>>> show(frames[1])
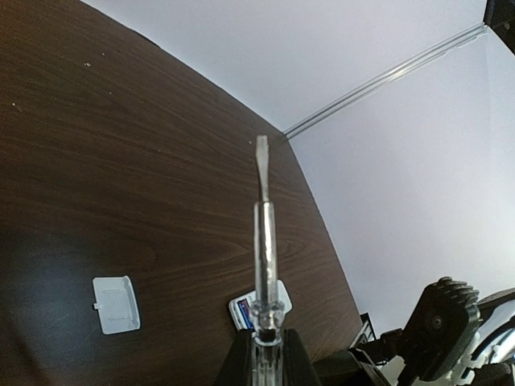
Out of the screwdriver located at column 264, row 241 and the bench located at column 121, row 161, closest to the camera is the screwdriver.
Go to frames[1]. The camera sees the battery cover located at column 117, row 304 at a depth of 19.8 cm.
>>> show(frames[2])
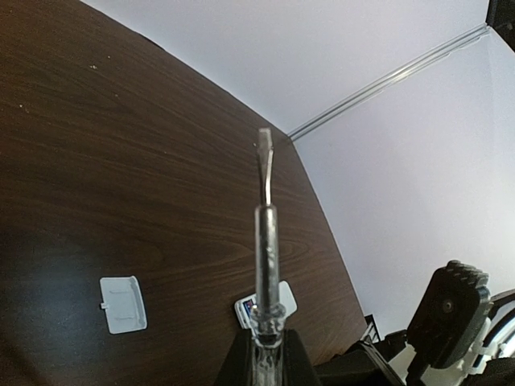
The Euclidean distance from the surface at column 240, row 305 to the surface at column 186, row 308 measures 7.8 cm.
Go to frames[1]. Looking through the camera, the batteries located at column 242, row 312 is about 31.4 cm away.
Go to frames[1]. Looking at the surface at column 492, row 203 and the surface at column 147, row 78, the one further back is the surface at column 492, row 203.
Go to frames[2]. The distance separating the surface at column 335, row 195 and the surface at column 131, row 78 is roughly 73.6 cm.
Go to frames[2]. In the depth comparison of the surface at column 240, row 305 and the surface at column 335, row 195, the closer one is the surface at column 240, row 305.
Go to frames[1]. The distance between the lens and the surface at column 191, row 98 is 49.4 cm.
